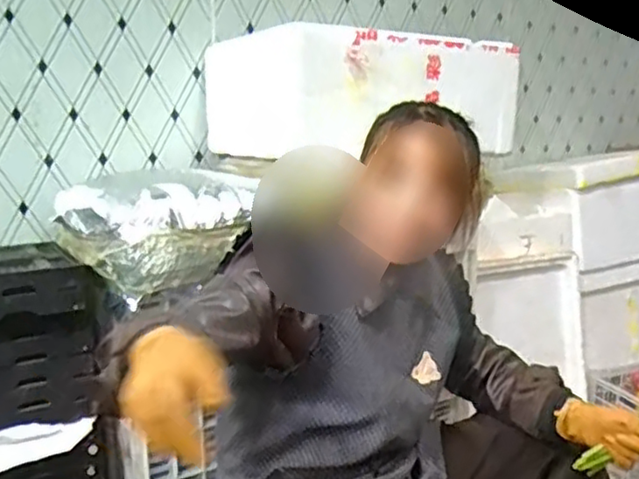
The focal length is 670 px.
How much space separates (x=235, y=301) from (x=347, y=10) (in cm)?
133.0

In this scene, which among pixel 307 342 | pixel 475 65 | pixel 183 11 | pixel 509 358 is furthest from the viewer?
pixel 183 11

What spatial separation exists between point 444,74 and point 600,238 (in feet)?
2.78

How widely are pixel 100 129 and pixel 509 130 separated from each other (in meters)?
0.98

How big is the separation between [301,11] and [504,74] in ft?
2.14

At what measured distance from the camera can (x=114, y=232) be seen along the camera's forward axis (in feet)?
3.65

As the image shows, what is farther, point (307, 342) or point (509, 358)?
point (509, 358)

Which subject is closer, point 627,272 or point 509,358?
point 509,358

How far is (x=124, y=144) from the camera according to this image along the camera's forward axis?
1.62 metres

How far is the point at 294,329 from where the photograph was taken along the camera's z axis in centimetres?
90.3

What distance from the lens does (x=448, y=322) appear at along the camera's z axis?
1.08m

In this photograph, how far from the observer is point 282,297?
0.92 metres

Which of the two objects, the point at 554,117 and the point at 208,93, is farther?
the point at 554,117

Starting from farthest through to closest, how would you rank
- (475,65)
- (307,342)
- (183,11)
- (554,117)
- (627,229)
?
(554,117)
(627,229)
(183,11)
(475,65)
(307,342)

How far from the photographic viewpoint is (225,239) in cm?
117.2

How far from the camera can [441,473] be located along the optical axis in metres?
1.06

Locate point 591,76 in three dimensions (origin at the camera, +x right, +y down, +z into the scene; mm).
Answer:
(1012, -608, 2477)

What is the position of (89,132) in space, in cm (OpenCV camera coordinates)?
(-55.2, -25.7, 159.8)

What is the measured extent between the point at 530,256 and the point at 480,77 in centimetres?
56.4

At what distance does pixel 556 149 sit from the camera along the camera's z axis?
2.45m

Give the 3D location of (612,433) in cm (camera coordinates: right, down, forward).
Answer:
(38.9, 25.9, 88.4)

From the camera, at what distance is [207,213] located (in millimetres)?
1163

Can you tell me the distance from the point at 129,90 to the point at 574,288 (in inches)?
51.00
